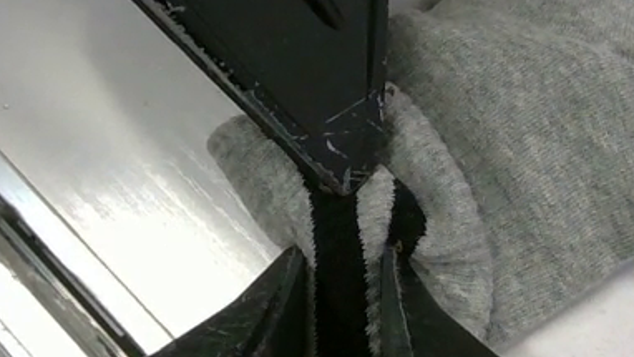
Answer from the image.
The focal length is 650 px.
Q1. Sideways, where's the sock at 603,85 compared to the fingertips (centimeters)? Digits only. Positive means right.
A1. 6.2

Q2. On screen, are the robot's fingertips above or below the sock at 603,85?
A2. below

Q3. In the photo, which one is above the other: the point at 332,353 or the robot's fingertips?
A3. the robot's fingertips

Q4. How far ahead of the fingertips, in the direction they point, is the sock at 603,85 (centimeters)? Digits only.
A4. 3.7

